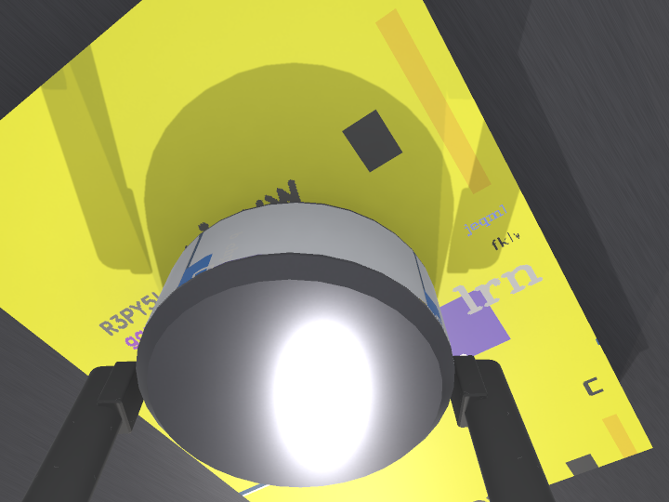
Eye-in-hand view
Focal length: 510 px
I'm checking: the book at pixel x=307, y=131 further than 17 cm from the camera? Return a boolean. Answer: False
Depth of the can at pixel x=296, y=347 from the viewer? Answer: Roughly 12.4 cm from the viewpoint.
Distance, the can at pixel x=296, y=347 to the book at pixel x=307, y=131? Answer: Best guess: 5.5 cm.
